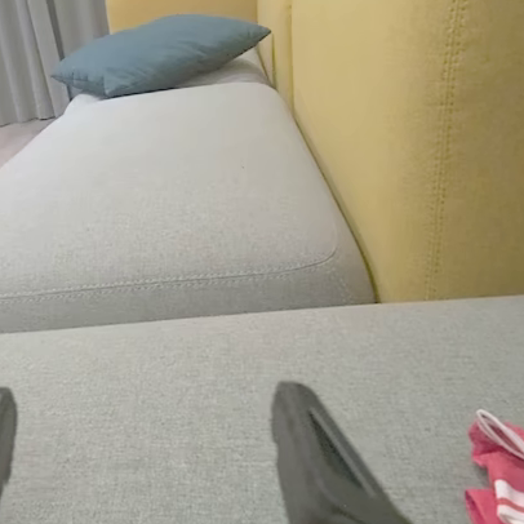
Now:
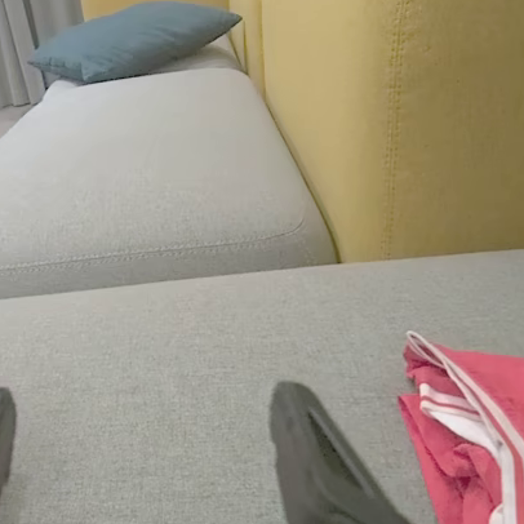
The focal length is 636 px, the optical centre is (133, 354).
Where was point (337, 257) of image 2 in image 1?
[374, 292]
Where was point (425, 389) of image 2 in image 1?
[502, 487]
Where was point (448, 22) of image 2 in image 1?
[510, 31]
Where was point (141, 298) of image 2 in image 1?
[152, 342]
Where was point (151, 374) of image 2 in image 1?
[159, 443]
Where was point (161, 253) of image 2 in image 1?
[179, 283]
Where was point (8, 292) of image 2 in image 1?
[12, 322]
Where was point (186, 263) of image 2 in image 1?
[206, 295]
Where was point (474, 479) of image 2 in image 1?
out of view
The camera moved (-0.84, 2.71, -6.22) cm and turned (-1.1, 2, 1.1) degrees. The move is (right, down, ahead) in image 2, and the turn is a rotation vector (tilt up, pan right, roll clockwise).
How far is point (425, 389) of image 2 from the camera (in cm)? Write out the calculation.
Same point in image 1: (502, 487)
Lens distortion: small
With the camera's turn undone = (502, 487) rotated by (1.1, -2, -1.1) degrees = (474, 465)
Parallax in y = 465 - 389 = 76 px
Pixels from centre = 465 - 354 = 111 px
Depth = (focal length × move down - pixels from centre × move ahead) / parallax = (636 × 2.71 - 111 × (-6.22)) / 76 = (1723.56 - (-690.42)) / 76 = 2413.98 / 76 = 31.8 cm
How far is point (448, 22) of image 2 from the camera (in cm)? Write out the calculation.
Same point in image 1: (510, 31)
Lens distortion: too large to triangulate
Estimated depth ≈ 50.8 cm
